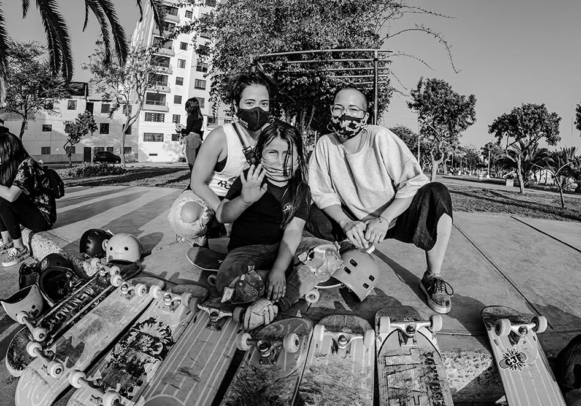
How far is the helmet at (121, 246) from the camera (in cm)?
336.7
